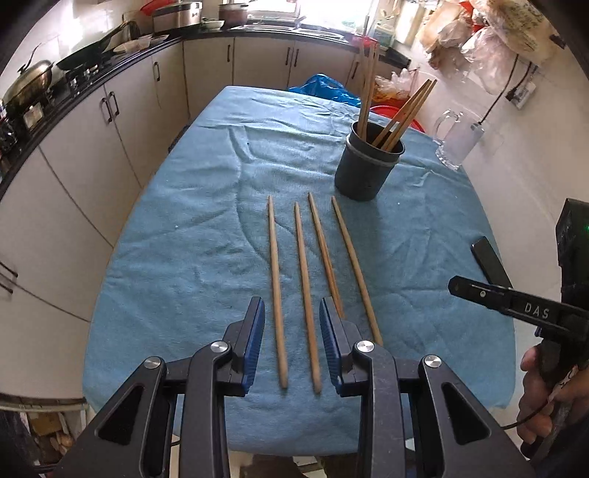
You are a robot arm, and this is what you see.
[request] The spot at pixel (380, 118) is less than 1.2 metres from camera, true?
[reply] Yes.
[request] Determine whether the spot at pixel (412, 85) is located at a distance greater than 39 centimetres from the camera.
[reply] Yes.
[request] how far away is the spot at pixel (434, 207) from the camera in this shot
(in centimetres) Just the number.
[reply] 37.3
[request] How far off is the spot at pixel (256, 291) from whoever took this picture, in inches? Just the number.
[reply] 9.6
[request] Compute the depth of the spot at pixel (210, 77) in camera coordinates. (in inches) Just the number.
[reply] 44.7
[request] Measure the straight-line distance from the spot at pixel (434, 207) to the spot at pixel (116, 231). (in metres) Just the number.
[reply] 1.278
